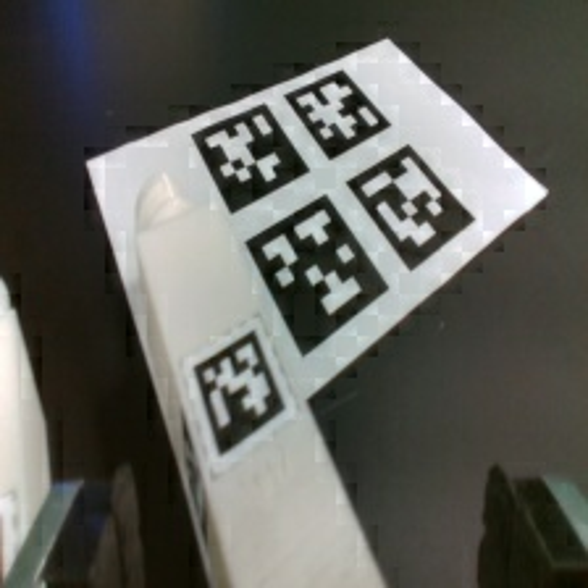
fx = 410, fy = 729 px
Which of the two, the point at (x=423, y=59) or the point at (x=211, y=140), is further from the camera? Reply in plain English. That's the point at (x=423, y=59).
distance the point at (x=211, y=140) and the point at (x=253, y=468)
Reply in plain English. ~15.0 cm
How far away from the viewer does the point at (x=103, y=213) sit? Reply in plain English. I'd say 19.7 cm.
